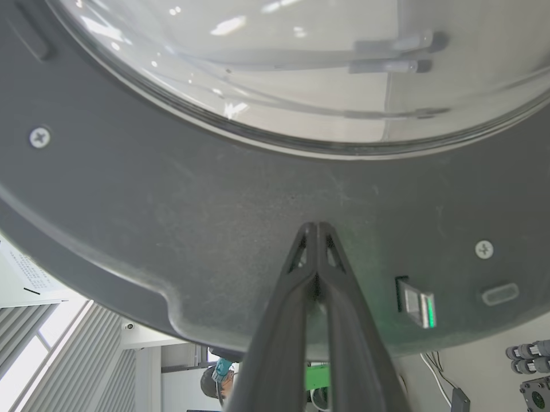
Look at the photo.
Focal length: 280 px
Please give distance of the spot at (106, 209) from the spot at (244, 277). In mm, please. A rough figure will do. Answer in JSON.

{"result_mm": 71}

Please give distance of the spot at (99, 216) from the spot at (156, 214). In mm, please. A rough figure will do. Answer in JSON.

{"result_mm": 25}

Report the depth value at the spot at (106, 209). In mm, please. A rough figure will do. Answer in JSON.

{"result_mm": 136}

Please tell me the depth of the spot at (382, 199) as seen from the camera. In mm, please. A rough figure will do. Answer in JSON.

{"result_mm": 133}

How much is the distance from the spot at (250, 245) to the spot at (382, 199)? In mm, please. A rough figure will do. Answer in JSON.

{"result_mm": 68}

